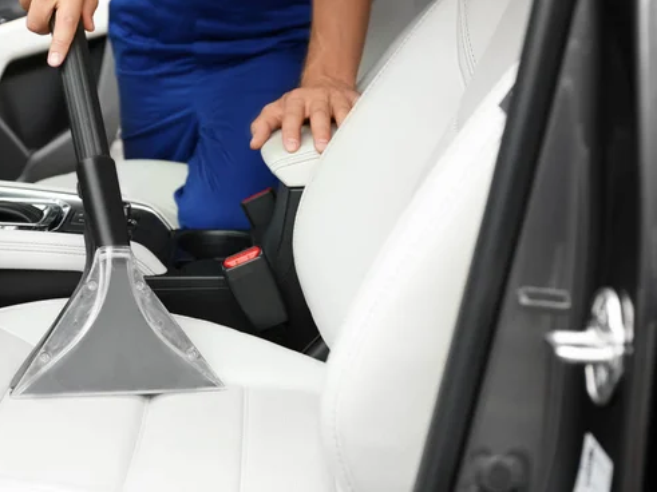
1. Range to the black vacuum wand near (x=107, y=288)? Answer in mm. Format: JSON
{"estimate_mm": 1300}
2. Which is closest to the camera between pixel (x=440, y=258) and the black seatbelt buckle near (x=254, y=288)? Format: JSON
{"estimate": "pixel (x=440, y=258)"}
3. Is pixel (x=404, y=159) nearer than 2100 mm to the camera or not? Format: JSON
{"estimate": true}
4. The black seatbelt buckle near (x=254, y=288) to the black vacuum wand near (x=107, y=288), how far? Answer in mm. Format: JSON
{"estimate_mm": 203}
